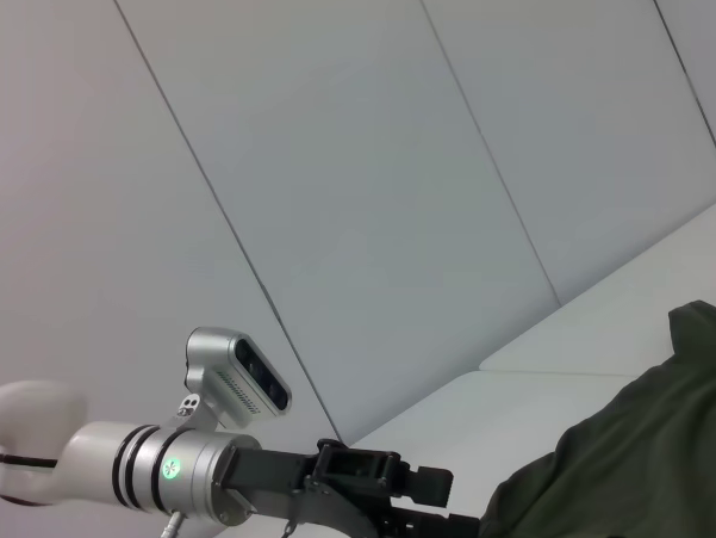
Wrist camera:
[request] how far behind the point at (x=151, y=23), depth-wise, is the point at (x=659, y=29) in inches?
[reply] About 10.7 in.
